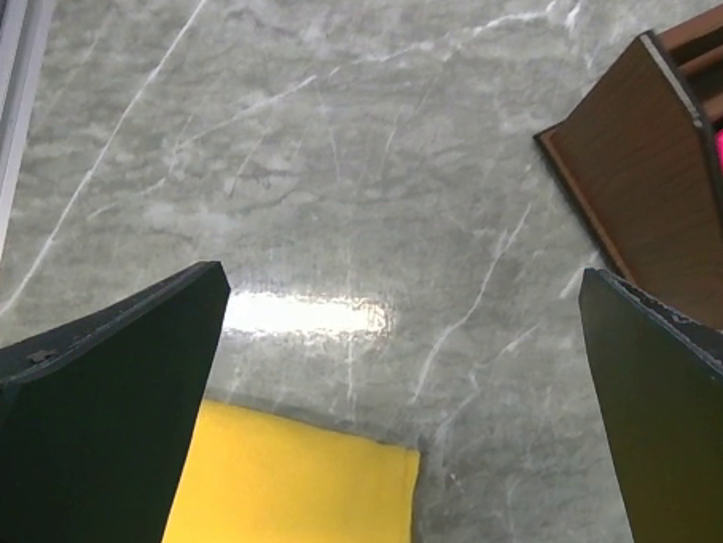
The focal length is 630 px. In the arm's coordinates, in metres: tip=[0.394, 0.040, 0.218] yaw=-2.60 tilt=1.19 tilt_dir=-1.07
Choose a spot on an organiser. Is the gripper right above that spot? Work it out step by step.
Organiser: pixel (666, 193)
Spot straight below the gripper: (372, 347)
Offset right in the picture ~ 0.127 m
Offset up in the picture ~ 0.065 m
Picture right, in the arm's axes = (cos(yaw), sin(yaw)) = (cos(-2.60), sin(-2.60)) = (-0.857, -0.516)
Picture up, in the arm's axes = (-sin(yaw), cos(yaw)) = (0.516, -0.857)
Move = offset right * picture right + offset up * picture up = 0.127 * (-0.857, -0.516) + 0.065 * (0.516, -0.857) = (-0.075, -0.121) m
New position = tip + move = (0.394, 0.040) + (-0.075, -0.121) = (0.319, -0.081) m
Distance to move = sqrt((-0.075)**2 + (-0.121)**2) = 0.142 m
Lined up (within 0.02 m)? 0.142 >= 0.02, so no
